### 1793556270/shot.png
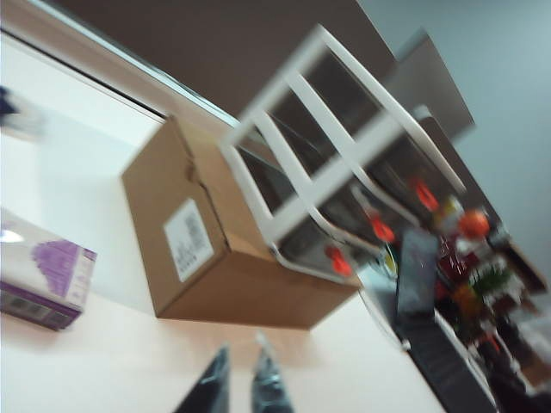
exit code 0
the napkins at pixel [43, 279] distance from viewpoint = 230 mm
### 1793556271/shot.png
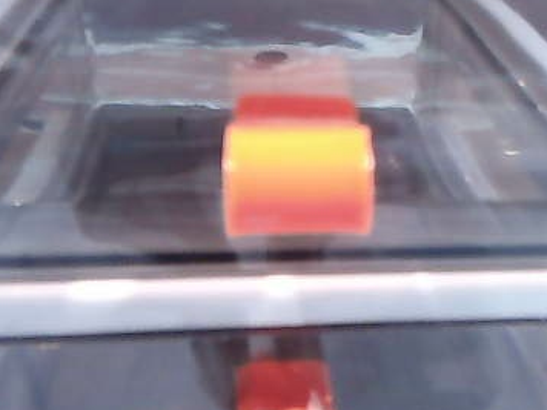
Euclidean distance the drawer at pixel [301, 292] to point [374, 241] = 13 mm
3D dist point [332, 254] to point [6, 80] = 49 mm
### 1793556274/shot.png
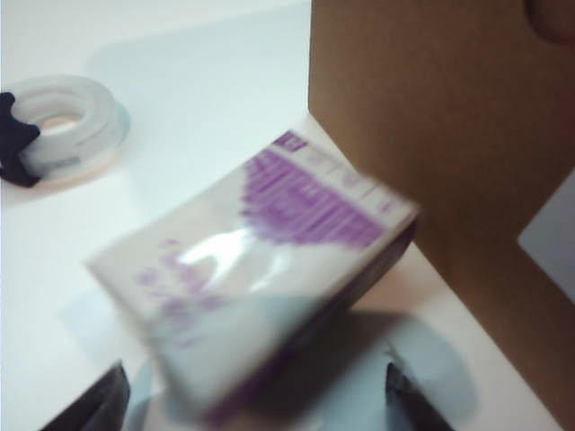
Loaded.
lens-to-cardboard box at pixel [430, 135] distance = 116 mm
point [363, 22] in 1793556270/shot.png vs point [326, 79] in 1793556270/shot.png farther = Point [363, 22] in 1793556270/shot.png
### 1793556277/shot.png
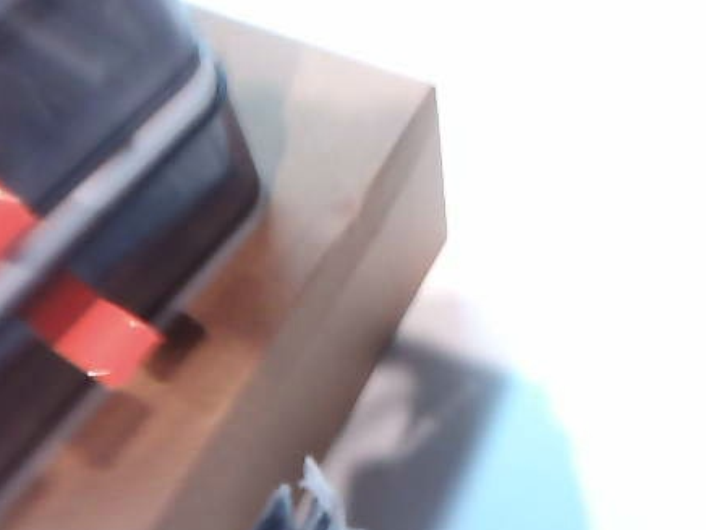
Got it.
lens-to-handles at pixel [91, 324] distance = 162 mm
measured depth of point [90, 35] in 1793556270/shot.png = 595 mm
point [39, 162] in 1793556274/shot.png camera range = 149 mm
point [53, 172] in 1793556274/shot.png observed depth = 153 mm
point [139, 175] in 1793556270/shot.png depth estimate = 388 mm
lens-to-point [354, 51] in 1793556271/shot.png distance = 93 mm
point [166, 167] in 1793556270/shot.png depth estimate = 366 mm
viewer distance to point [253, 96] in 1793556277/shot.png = 232 mm
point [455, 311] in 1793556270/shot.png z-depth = 1107 mm
